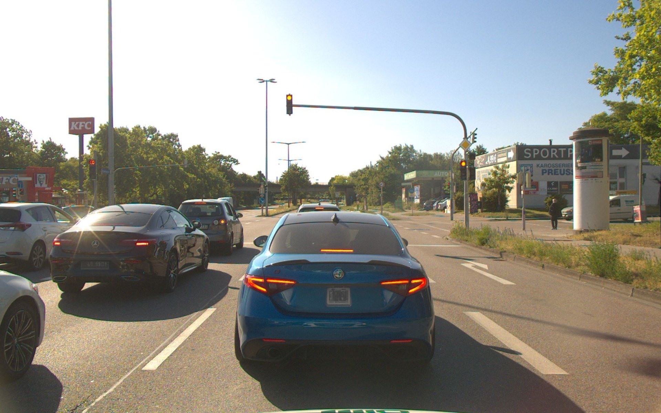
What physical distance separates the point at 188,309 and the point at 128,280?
1243mm

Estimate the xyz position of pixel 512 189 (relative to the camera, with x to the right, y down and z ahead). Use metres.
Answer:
(18.03, -1.37, 56.89)

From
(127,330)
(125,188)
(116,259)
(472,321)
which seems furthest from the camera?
(125,188)

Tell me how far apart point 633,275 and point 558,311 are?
332 cm

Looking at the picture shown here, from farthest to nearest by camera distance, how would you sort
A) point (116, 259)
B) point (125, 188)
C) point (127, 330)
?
1. point (125, 188)
2. point (116, 259)
3. point (127, 330)

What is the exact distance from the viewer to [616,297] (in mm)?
9643

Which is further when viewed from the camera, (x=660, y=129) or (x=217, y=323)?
(x=660, y=129)

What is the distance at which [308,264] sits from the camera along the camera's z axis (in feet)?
14.9

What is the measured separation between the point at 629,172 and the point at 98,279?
58.0 metres

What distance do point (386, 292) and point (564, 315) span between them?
14.6 feet

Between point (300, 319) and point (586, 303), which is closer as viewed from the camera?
point (300, 319)

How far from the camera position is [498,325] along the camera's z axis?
23.4 ft

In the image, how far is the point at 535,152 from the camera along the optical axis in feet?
183

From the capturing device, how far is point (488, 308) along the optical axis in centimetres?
837

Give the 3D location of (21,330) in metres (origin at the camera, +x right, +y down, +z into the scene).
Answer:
(-2.73, 1.05, 4.83)

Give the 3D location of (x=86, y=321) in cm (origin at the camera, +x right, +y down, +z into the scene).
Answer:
(-320, 146, 714)

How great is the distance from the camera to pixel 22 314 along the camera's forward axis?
15.9ft

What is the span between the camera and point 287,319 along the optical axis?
14.9 feet

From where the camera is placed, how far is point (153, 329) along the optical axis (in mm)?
6676

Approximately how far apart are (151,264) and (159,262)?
0.49 ft

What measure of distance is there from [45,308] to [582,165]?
21.8 m

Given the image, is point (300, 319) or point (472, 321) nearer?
point (300, 319)

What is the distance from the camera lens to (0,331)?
4.47 meters
